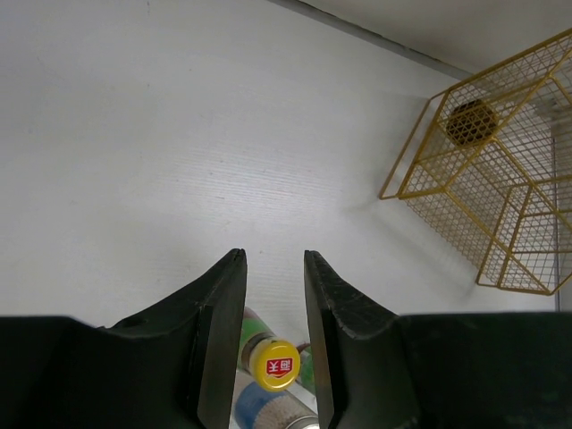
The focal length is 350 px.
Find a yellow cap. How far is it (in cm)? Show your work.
Location: (274, 359)
Opposite edges: (274, 338), (274, 391)
Span in the image = 391 - 338 = 53 px
True span ≈ 3.3 cm
Depth = focal length · true span / span in the image = 350 · 3.3 / 53 = 21.8 cm
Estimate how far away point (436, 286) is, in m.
0.55
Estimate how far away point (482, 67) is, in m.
0.63
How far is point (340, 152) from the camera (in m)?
0.49
